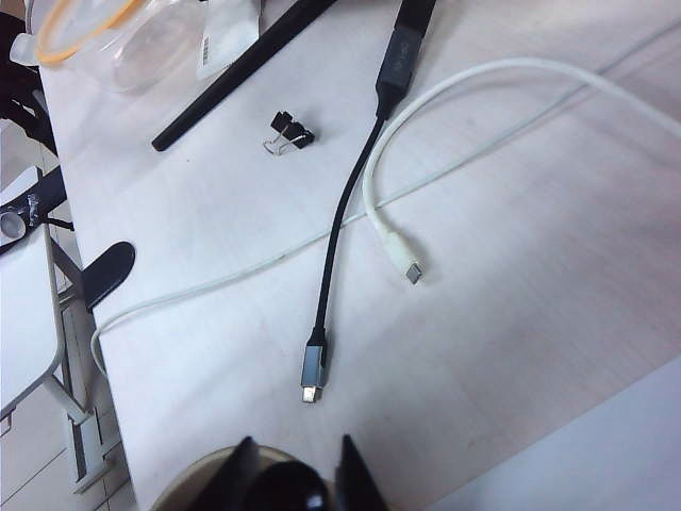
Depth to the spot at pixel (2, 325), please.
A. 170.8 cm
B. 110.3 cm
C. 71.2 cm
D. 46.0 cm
B.
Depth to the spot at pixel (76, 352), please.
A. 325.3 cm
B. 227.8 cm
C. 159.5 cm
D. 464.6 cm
C.
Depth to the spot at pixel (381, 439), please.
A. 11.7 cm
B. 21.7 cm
B.
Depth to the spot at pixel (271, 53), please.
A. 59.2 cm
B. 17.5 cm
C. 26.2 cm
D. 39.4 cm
D.
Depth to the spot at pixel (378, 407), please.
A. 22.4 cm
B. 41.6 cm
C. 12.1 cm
A.
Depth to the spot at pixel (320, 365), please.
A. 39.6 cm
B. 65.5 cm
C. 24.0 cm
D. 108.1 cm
C.
